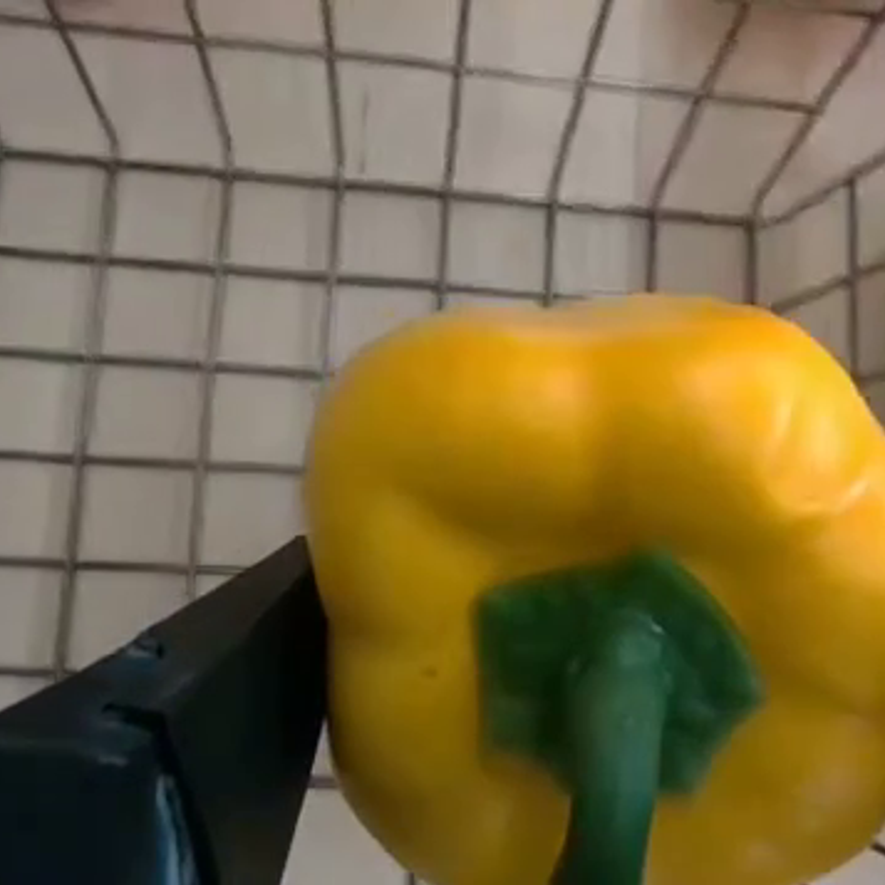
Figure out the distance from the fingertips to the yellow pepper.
0.028 metres
